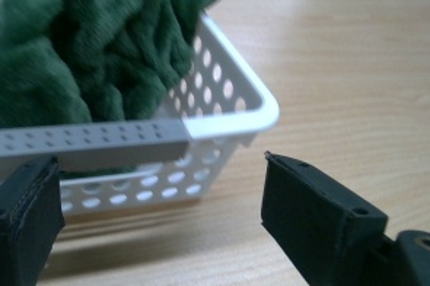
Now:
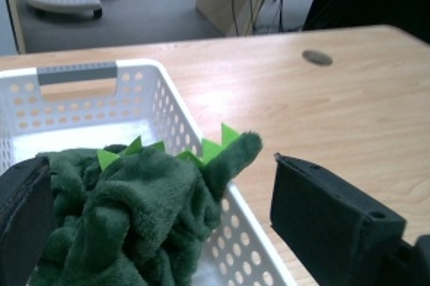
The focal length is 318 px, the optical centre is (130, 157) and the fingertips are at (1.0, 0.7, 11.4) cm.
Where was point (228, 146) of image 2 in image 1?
out of view
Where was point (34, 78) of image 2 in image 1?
out of view
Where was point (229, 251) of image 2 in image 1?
[196, 99]
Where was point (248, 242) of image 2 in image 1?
[220, 76]
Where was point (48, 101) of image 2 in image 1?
out of view
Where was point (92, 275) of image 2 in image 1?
[4, 47]
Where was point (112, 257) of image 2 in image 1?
[33, 31]
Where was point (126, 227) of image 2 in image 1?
[57, 5]
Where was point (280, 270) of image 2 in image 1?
[257, 87]
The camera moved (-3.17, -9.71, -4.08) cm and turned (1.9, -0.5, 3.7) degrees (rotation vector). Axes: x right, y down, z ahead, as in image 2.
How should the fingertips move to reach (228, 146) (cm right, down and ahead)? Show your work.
Match in image 1: out of view, so can't triangulate
Estimated depth ≈ 22.4 cm
Right of the camera = (x - centre x) × depth / focal length = (228 - 130) × 22.4 / 318 = 6.9 cm
Down from the camera = (y - centre y) × depth / focal length = (146 - 157) × 22.4 / 318 = -0.8 cm
From the fingertips = (right, down, depth) - fingertips = (6.9, -0.8, 22.4) - (1.0, 0.7, 11.4) = (5.9, -1.5, 11.0) cm
Would closing now pinch that exact spot? no
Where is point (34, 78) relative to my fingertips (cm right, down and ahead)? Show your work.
Match in image 1: out of view, so can't triangulate
Estimated depth ≈ 30.5 cm
Right of the camera = (x - centre x) × depth / focal length = (34 - 130) × 30.5 / 318 = -9.2 cm
Down from the camera = (y - centre y) × depth / focal length = (78 - 157) × 30.5 / 318 = -7.6 cm
From the fingertips = (right, down, depth) - fingertips = (-9.2, -7.6, 30.5) - (1.0, 0.7, 11.4) = (-10.2, -8.3, 19.1) cm
Would closing now pinch that exact spot? no
